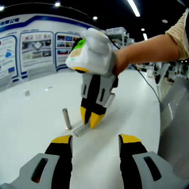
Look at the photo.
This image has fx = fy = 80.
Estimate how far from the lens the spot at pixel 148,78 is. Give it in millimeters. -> 816 mm
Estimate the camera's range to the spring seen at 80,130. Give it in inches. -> 7.2 in
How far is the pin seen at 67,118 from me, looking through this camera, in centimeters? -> 17.7 cm
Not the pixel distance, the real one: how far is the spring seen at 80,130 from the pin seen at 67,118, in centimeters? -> 4.2 cm
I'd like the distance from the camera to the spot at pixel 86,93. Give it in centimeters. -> 19.2 cm
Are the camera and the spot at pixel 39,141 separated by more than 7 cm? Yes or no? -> yes
